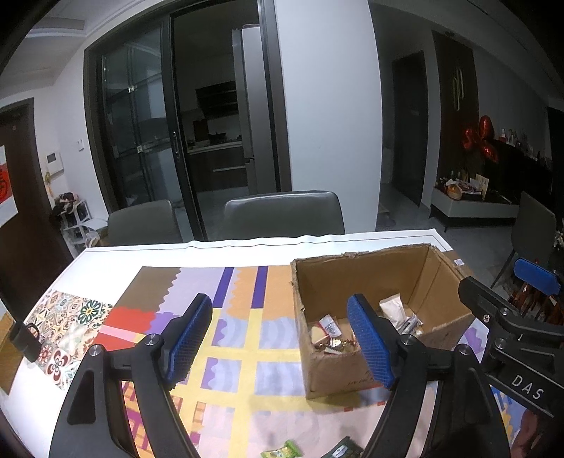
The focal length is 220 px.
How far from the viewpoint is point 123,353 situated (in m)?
0.063

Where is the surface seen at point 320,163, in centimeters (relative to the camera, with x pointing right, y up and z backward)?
(25.3, 46.8, -125.8)

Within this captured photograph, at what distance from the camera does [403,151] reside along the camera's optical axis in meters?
2.709

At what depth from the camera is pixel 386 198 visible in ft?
8.994

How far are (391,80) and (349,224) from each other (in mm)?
2859

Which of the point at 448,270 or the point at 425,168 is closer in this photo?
the point at 448,270

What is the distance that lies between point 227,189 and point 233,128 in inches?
40.36

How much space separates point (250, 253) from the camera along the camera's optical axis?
1.945 feet

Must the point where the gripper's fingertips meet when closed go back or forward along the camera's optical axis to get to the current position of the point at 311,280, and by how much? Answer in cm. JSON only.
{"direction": "forward", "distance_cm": 17.8}

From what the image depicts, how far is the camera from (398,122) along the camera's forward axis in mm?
2616

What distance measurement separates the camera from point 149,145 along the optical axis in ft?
4.271

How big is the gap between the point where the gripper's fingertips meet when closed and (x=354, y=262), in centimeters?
19.7

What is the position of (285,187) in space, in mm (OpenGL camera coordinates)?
(41, 329, -1360)

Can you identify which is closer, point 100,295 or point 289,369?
point 289,369

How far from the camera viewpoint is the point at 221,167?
3.189m

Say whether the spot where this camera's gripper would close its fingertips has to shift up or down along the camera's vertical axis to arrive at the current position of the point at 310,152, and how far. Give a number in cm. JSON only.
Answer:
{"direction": "up", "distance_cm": 56.1}

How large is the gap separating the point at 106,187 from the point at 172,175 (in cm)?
66.6

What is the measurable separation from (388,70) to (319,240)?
353.5cm

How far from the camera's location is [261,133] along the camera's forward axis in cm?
131.6

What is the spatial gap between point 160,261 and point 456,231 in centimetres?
268.5

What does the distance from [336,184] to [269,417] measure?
1308mm

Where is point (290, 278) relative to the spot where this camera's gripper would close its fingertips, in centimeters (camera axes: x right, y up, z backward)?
(2.6, -5.5, -36.1)

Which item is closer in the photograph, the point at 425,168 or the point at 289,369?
the point at 289,369

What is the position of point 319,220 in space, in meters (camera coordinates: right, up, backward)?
(0.123, 0.060, -0.657)

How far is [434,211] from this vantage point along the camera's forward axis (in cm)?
210.6

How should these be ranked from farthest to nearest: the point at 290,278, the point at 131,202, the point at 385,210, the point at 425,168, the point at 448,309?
the point at 425,168
the point at 385,210
the point at 131,202
the point at 290,278
the point at 448,309

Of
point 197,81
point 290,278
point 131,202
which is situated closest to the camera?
point 290,278
